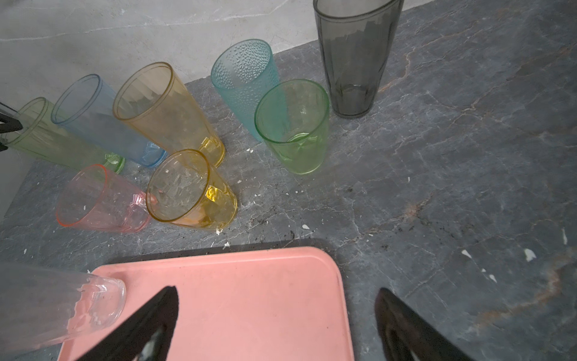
Operator: Looking at this photo, what's the depth of point (170, 195)?
Robot: Approximately 10 in.
Operator: How far off is point (160, 252) from whoever took this picture?
Robot: Approximately 12 in.
Operator: Which is closer to the camera if you compare point (156, 128) and point (145, 26)?
Robot: Point (156, 128).
Operator: Please identify which of point (273, 103) and point (254, 34) is nearest the camera.
Robot: Point (273, 103).
